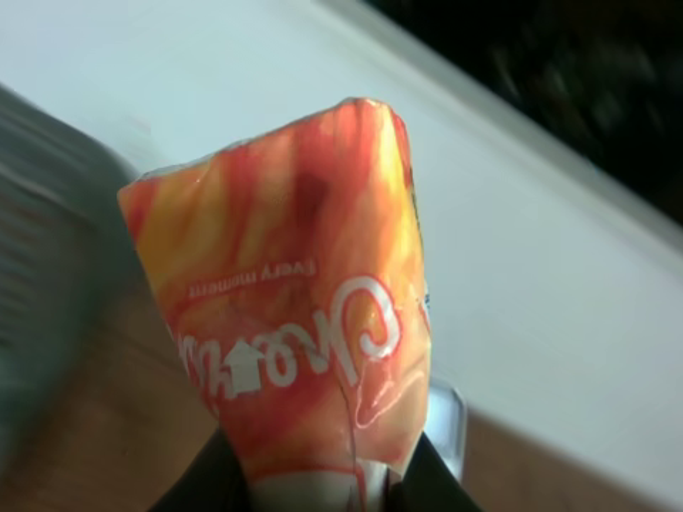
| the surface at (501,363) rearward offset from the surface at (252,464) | 57.6 cm |
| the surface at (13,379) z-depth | 42.5 cm |
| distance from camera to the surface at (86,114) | 48.2 cm |
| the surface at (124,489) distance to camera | 42.3 cm |
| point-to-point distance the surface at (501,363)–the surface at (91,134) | 59.1 cm |
